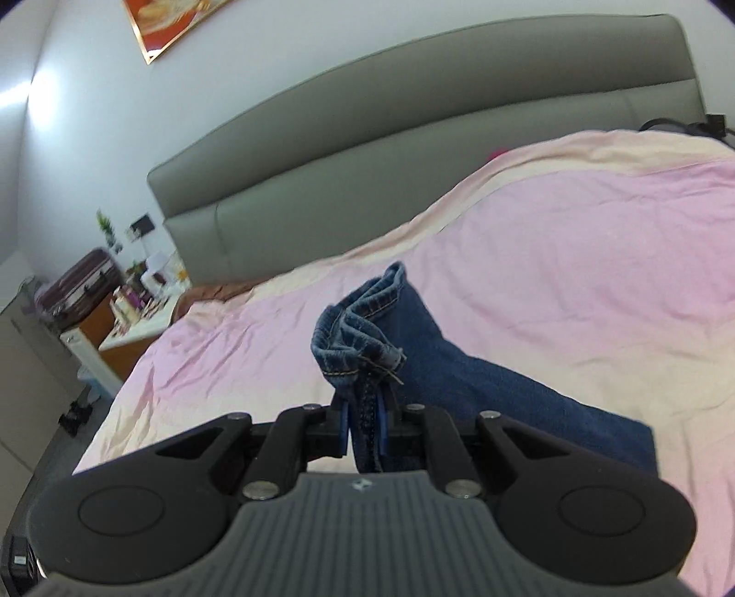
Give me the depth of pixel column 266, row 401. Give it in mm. It's about 559 millimeters away.
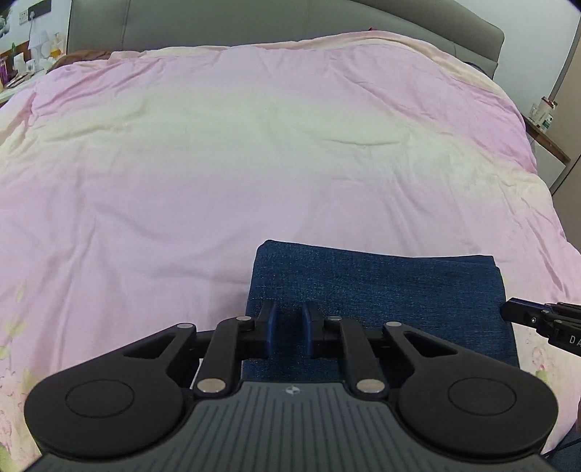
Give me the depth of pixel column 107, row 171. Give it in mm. It's about 293 millimeters away.
